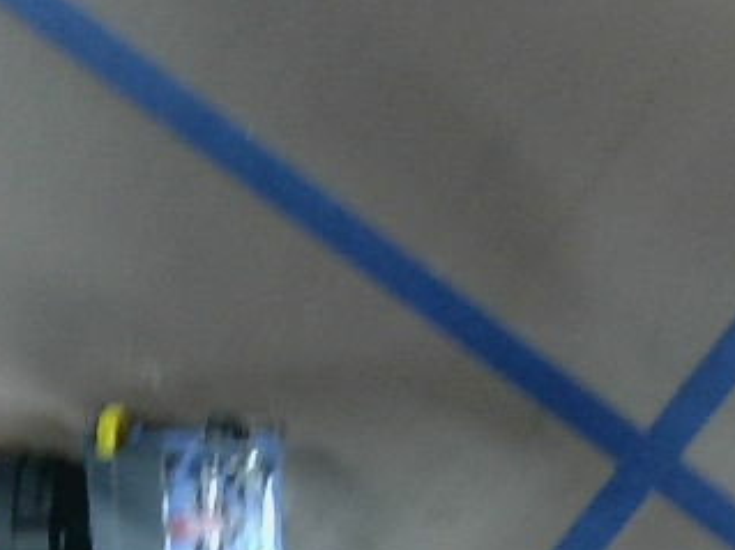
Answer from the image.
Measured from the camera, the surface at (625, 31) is 23.3 cm away.
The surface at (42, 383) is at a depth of 23.7 cm.
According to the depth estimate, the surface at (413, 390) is 23.9 cm from the camera.
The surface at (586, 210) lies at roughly 23.6 cm from the camera.
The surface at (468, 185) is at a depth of 23.5 cm.
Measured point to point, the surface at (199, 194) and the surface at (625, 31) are 10.0 cm apart.
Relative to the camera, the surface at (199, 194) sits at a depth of 23.4 cm.
